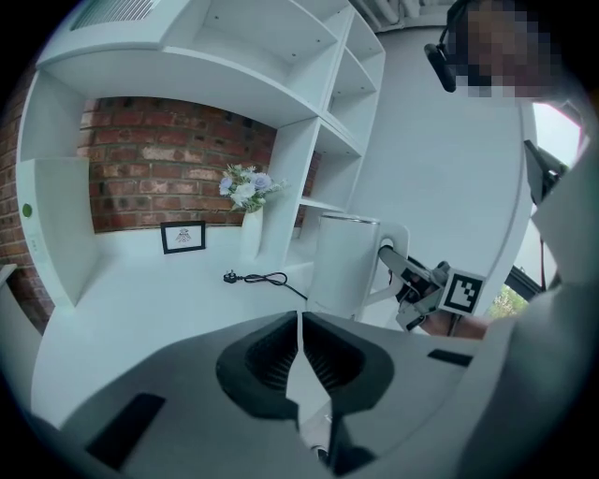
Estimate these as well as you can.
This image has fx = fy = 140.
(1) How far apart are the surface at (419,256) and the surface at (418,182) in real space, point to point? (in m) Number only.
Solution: 0.384
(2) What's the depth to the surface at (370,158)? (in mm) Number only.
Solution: 768
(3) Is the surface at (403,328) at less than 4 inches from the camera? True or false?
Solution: false
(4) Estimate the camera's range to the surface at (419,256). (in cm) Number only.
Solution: 59.2
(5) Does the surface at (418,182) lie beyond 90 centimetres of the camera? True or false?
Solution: false
